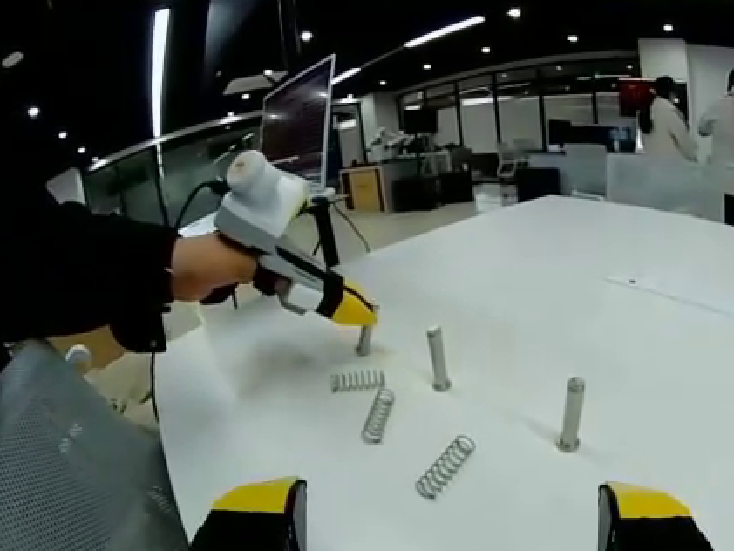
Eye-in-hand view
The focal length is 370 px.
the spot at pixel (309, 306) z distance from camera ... 33.3 centimetres
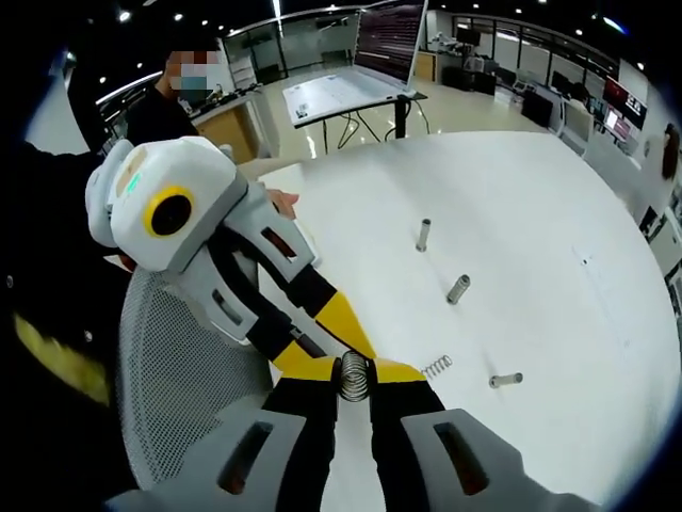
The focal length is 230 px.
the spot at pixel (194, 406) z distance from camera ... 16.7 centimetres
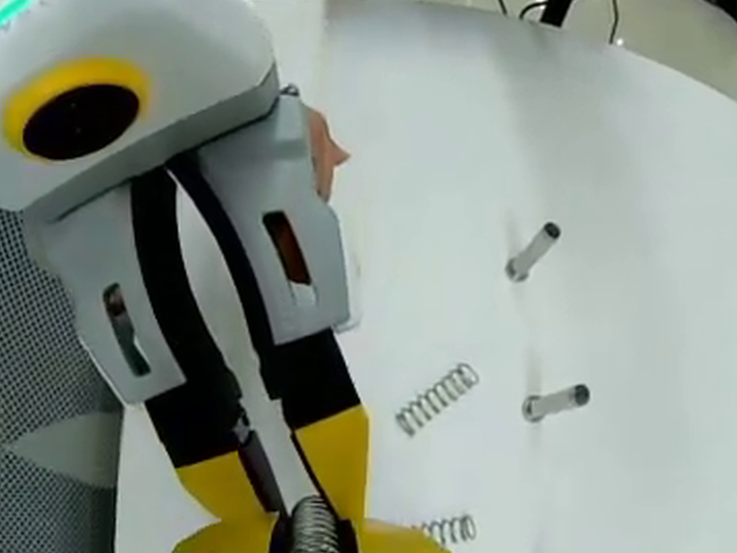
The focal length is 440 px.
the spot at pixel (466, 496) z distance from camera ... 22.9 centimetres
